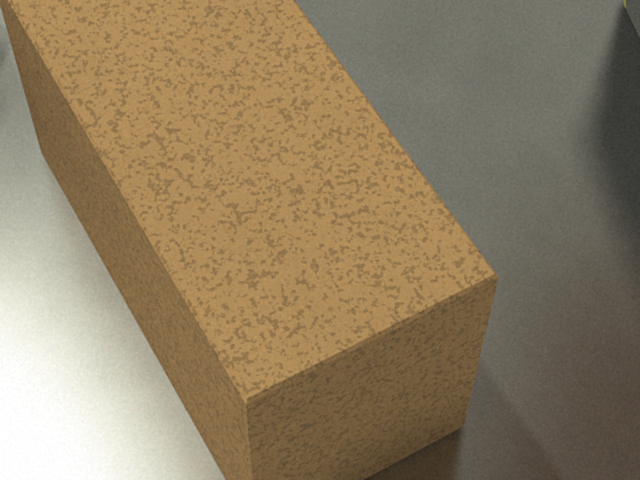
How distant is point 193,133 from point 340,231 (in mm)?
45

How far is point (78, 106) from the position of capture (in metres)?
0.336

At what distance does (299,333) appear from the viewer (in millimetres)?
303

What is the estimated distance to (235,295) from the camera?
30.8 centimetres

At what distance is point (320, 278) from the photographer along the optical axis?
310 millimetres

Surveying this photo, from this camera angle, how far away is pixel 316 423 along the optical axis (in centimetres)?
32.3

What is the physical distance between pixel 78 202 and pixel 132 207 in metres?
0.084

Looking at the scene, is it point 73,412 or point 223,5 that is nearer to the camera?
point 223,5

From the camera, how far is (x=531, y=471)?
14.75 inches

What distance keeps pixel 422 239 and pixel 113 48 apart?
0.310 ft

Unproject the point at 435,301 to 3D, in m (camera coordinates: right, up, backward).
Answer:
(0.026, -0.014, -0.307)

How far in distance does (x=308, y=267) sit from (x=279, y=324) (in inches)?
0.63

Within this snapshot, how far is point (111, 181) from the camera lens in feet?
1.079

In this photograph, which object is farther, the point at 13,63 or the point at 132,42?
the point at 13,63

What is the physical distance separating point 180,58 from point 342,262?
0.072 m

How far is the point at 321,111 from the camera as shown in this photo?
33.5 cm

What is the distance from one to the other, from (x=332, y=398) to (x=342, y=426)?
0.019 m

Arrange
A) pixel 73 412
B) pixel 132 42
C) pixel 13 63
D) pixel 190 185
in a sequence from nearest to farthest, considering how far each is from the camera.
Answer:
1. pixel 190 185
2. pixel 132 42
3. pixel 73 412
4. pixel 13 63

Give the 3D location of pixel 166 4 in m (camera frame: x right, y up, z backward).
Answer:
(-0.040, 0.061, -0.353)

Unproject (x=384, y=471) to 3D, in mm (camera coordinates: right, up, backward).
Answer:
(18, -63, -374)

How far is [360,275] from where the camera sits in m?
0.311

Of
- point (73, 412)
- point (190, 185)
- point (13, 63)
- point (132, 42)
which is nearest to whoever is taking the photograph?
point (190, 185)

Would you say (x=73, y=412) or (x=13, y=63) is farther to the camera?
(x=13, y=63)
